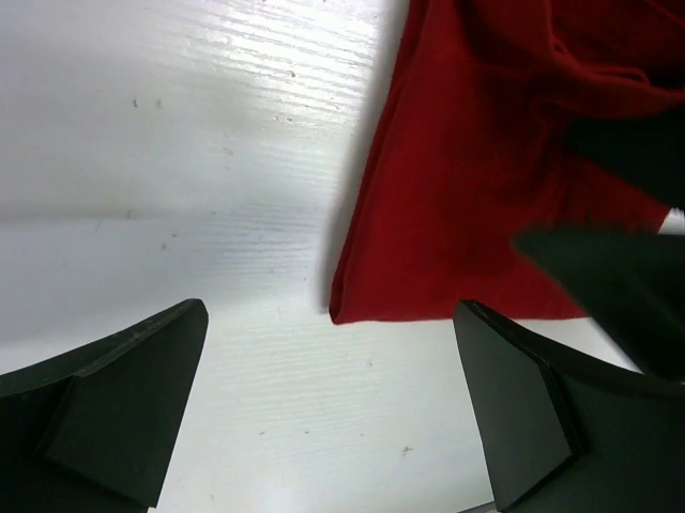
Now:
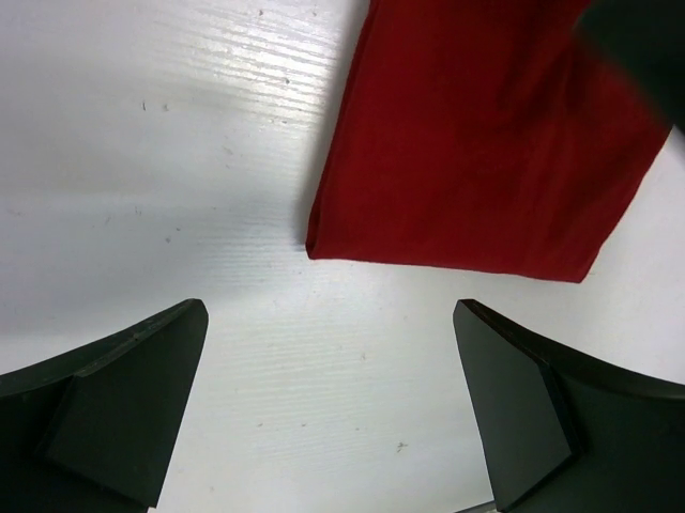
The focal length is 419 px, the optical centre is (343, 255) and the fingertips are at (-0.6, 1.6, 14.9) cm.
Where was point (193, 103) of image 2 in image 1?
[189, 99]
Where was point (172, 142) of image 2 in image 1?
[167, 142]
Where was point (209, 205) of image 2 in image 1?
[207, 210]
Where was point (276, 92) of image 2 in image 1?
[281, 87]
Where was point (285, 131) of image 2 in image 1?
[290, 130]
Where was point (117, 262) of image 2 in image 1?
[109, 270]
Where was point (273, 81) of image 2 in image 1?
[277, 75]
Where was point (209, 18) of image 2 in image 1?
[206, 4]
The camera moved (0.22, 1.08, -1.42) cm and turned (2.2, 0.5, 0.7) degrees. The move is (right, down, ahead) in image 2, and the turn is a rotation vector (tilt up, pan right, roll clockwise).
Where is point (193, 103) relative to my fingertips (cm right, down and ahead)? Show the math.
Match in image 1: (189, 99)
Lens distortion: small
Corrected for the turn = (189, 99) rotated by (-2.2, -0.5, -0.7) degrees = (185, 118)
Shift in y = 118 - 103 = 15 px
Pixels from centre = 118 - 255 = -137 px
Depth = (focal length * move down - pixels from centre * move ahead) / shift = (419 * 1.08 - (-137) * (-1.42)) / 15 = (452.52 - 194.54) / 15 = 257.98 / 15 = 17.2 cm
Right of the camera = (x - centre x) * depth / focal length = (193 - 343) * 17.2 / 419 = -6.2 cm
Down from the camera = (y - centre y) * depth / focal length = (103 - 255) * 17.2 / 419 = -6.2 cm
Offset = (right, down, depth) - fingertips = (-6.2, -6.2, 17.2) - (-0.6, 1.6, 14.9) = (-5.6, -7.8, 2.3) cm
Would closing now pinch that exact spot? no
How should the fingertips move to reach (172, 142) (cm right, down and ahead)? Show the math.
Match in image 1: (167, 142)
Lens distortion: small
Corrected for the turn = (167, 142) rotated by (-2.2, -0.5, -0.7) degrees = (163, 161)
Shift in y = 161 - 142 = 19 px
Pixels from centre = 161 - 255 = -94 px
Depth = (focal length * move down - pixels from centre * move ahead) / shift = (419 * 1.08 - (-94) * (-1.42)) / 19 = (452.52 - 133.48) / 19 = 319.04 / 19 = 16.8 cm
Right of the camera = (x - centre x) * depth / focal length = (172 - 343) * 16.8 / 419 = -6.9 cm
Down from the camera = (y - centre y) * depth / focal length = (142 - 255) * 16.8 / 419 = -4.5 cm
Offset = (right, down, depth) - fingertips = (-6.9, -4.5, 16.8) - (-0.6, 1.6, 14.9) = (-6.3, -6.1, 1.9) cm
Would closing now pinch that exact spot? no
